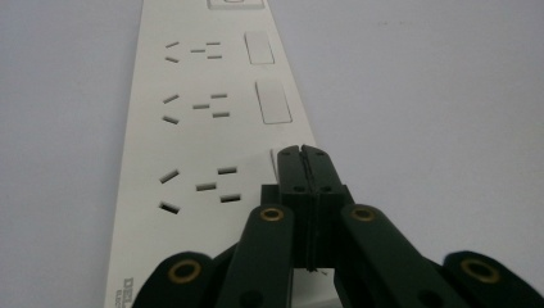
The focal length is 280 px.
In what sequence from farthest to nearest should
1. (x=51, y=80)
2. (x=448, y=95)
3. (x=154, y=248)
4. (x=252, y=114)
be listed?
(x=448, y=95)
(x=51, y=80)
(x=252, y=114)
(x=154, y=248)

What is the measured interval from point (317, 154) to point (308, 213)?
26 mm

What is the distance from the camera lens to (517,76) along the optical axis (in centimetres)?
21.6

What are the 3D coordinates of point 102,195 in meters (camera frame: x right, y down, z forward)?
(-0.081, 0.020, 0.132)

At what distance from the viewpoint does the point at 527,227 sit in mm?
142

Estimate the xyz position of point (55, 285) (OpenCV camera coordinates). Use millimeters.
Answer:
(-86, 52, 110)

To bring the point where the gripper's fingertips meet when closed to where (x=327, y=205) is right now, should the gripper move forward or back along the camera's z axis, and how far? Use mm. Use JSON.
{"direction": "back", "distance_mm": 36}

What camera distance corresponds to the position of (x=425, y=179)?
6.04 inches

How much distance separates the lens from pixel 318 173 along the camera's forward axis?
86 mm

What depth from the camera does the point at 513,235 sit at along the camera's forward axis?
13.9cm

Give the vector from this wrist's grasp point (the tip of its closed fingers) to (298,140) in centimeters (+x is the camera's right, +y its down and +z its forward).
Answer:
(0.3, -1.4, 1.7)

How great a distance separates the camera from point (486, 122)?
0.601ft

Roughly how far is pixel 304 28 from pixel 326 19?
0.087ft

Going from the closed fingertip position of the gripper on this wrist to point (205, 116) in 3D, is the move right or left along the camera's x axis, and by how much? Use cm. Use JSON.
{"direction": "left", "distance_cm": 4.1}

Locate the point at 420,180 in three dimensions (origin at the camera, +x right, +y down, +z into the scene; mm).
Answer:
(82, 14, 153)

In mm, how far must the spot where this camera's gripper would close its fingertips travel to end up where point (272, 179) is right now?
10

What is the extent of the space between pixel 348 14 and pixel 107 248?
0.821 ft

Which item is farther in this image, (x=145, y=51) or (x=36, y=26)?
(x=36, y=26)

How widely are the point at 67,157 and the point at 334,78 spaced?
16.7cm

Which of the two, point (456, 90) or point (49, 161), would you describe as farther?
point (456, 90)

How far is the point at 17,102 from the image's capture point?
160 millimetres

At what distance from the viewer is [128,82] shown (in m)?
0.176

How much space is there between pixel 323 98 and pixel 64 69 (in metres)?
0.169

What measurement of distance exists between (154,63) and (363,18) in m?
0.186

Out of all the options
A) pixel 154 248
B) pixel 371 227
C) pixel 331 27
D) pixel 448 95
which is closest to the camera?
pixel 371 227

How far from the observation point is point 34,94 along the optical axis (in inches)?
6.47

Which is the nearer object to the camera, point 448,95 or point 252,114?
point 252,114
